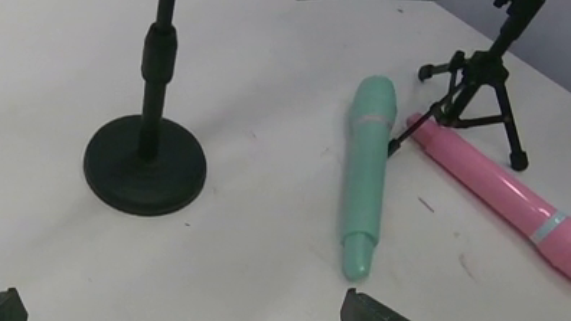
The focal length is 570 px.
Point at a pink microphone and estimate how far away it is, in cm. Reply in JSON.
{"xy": [565, 241], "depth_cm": 50.2}
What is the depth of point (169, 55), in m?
0.41
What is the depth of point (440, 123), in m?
0.58
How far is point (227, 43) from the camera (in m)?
0.64
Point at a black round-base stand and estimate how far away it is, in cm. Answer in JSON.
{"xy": [136, 186], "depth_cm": 48.6}
